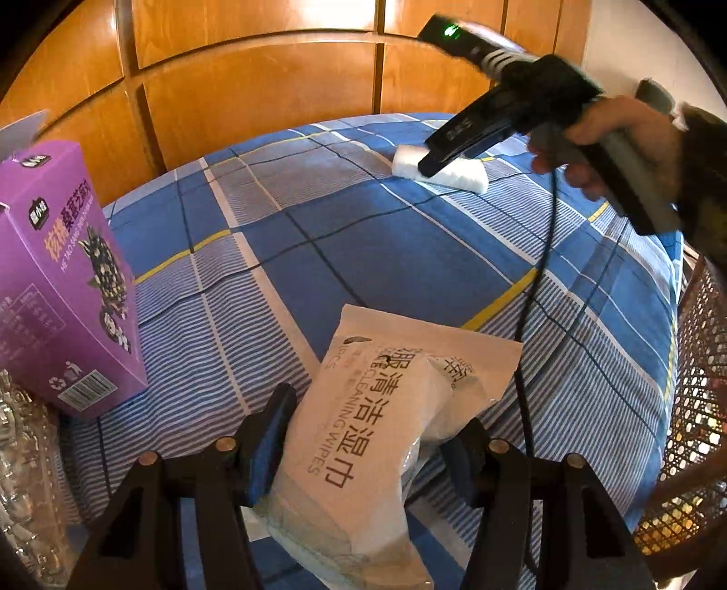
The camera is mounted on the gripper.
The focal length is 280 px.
Comparing pixel 342,337 and pixel 424,196, the smaller distance from the camera belongs to pixel 342,337.
From the lens, pixel 398,279 is about 0.167 metres away.
In this photo, of pixel 563,450 and pixel 508,283, the more distant one is pixel 508,283.
The distance from the camera to pixel 286,151 is 0.272 metres.
The distance from the camera to pixel 256,460 is 0.071 metres.
